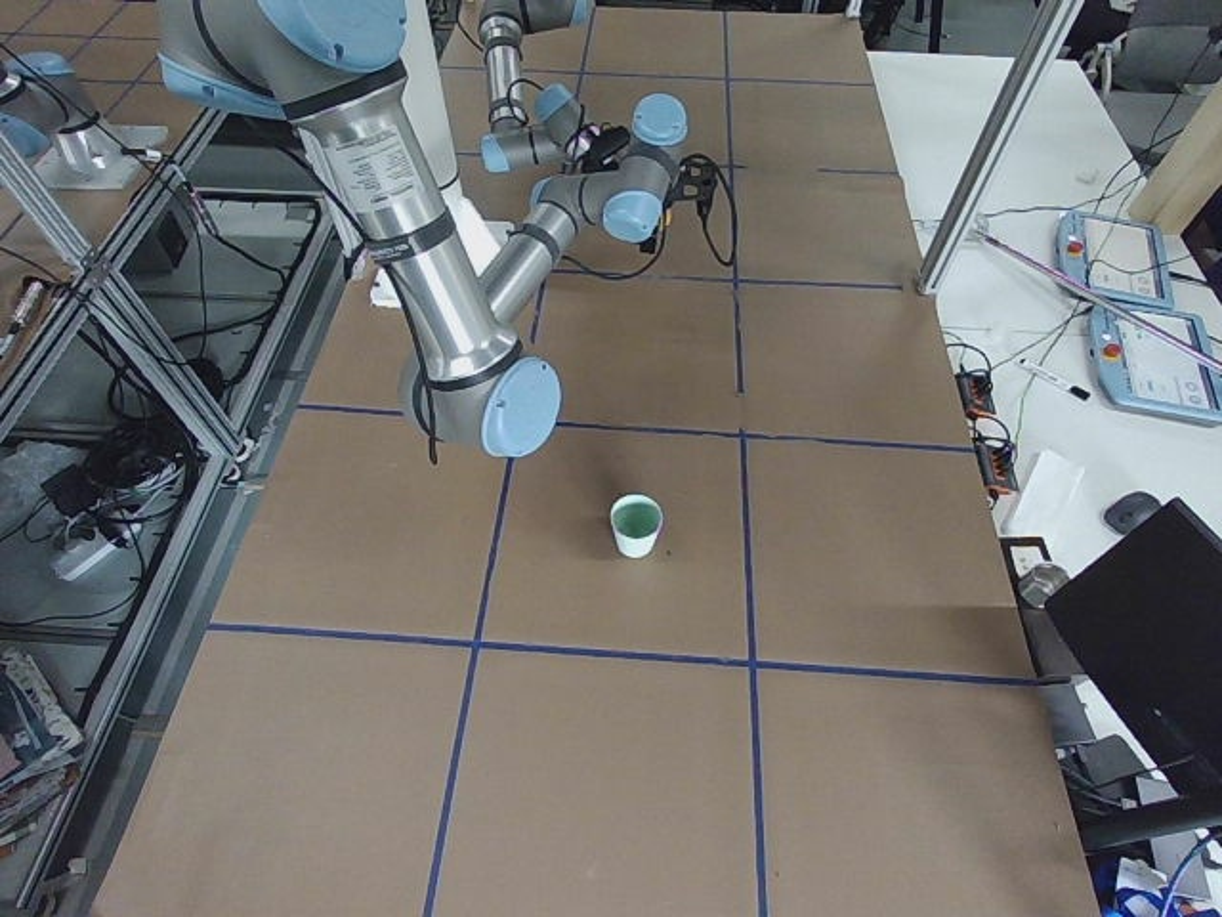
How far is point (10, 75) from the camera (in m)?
1.465
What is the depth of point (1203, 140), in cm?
153.3
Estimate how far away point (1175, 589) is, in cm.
77.7
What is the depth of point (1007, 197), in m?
1.801
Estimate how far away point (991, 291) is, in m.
1.599
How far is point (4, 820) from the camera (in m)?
1.477
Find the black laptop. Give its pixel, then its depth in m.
(1144, 625), 0.830 m
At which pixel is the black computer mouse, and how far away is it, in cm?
(1131, 509), 122.3 cm
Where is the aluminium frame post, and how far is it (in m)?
(1051, 33), 1.014 m
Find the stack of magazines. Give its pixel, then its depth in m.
(41, 744), 1.523 m
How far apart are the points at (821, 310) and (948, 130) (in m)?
0.975
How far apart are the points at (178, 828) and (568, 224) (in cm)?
95.2
